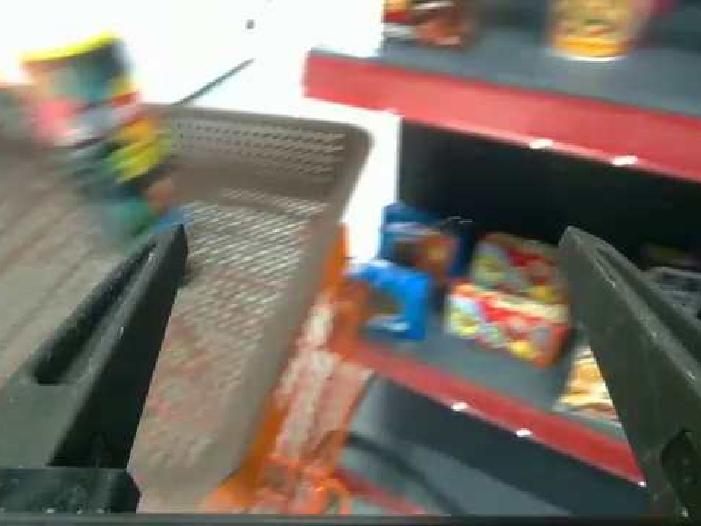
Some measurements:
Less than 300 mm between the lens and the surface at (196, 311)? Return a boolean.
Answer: False
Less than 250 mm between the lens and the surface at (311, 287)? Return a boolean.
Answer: False
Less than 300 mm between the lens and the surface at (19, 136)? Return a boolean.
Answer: False
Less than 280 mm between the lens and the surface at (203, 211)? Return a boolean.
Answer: False
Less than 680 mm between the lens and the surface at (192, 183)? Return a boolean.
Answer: True
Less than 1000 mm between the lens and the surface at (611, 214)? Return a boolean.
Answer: True
